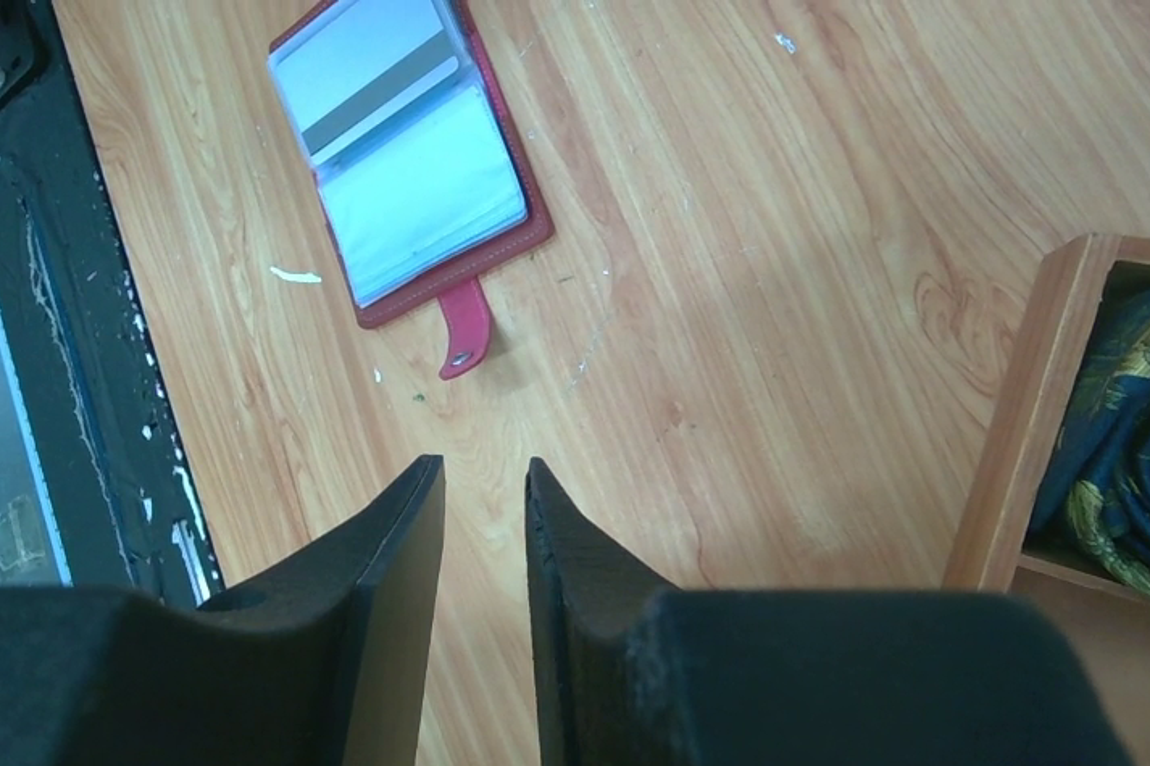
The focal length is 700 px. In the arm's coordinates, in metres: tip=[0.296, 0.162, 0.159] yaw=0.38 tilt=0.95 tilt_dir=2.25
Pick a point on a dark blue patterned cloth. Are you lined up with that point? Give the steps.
Dark blue patterned cloth: at (1120, 436)
Where the gripper would land if it went straight down: (628, 438)
Offset right in the image ~ 0.138 m
Offset up in the image ~ 0.006 m
Image right, in the arm's axes = (cos(yaw), sin(yaw)) = (cos(0.38), sin(0.38)) = (0.929, 0.371)
Image up, in the arm's axes = (-sin(yaw), cos(yaw)) = (-0.371, 0.929)
Move = offset right * image right + offset up * image up = 0.138 * (0.929, 0.371) + 0.006 * (-0.371, 0.929) = (0.126, 0.057) m
New position = tip + move = (0.296, 0.162) + (0.126, 0.057) = (0.422, 0.219) m
Length of the move = sqrt(0.126**2 + 0.057**2) = 0.138 m
Lined up (within 0.02 m)? 0.138 >= 0.02, so no
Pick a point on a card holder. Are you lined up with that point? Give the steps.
Card holder: at (410, 154)
Where the gripper would land if it went straight down: (628, 438)
Offset right in the image ~ -0.094 m
Offset up in the image ~ 0.126 m
Image right, in the arm's axes = (cos(yaw), sin(yaw)) = (cos(0.38), sin(0.38)) = (0.929, 0.371)
Image up, in the arm's axes = (-sin(yaw), cos(yaw)) = (-0.371, 0.929)
Move = offset right * image right + offset up * image up = -0.094 * (0.929, 0.371) + 0.126 * (-0.371, 0.929) = (-0.134, 0.082) m
New position = tip + move = (0.296, 0.162) + (-0.134, 0.082) = (0.162, 0.244) m
Length of the move = sqrt((-0.134)**2 + 0.082**2) = 0.157 m
Lined up (within 0.02 m)? 0.157 >= 0.02, so no
